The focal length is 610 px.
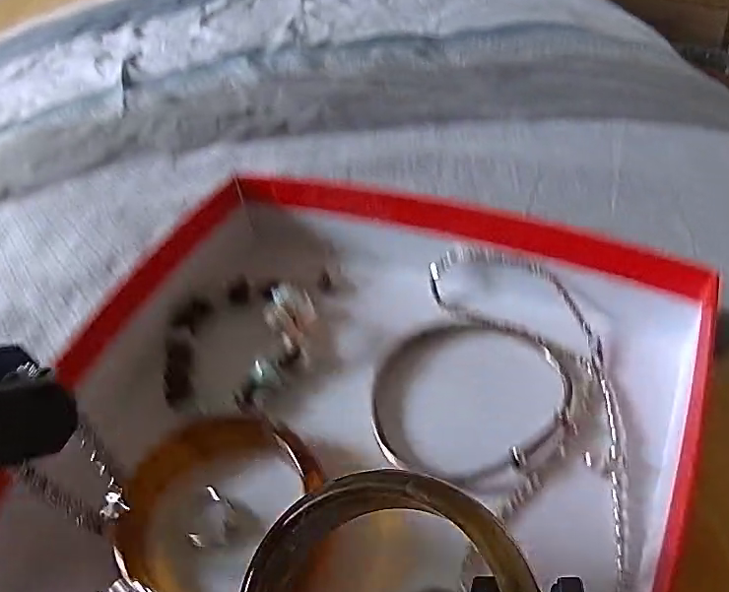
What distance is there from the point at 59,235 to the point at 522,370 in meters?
0.278

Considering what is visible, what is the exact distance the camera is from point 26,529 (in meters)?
0.181

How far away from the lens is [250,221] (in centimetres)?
27.4

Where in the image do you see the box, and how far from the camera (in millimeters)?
(657, 376), 194 millimeters

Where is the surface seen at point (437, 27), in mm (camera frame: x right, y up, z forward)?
(57, 277, 577)

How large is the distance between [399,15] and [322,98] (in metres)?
0.286

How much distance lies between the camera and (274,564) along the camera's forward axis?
0.431 feet

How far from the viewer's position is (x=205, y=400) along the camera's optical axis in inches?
8.54

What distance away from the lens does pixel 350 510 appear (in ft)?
0.434

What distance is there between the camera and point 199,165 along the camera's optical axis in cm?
35.6

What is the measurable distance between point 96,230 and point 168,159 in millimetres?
73

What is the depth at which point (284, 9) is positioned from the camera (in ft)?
2.350

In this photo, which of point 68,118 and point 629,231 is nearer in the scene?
point 629,231

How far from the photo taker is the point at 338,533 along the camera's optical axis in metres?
0.172

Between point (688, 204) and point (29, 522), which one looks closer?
point (29, 522)

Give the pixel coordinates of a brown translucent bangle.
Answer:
(395, 486)

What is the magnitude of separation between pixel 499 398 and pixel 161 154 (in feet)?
0.952

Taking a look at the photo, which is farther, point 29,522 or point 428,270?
point 428,270

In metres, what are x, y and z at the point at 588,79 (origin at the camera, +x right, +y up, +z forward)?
(0.158, 0.173, 0.425)
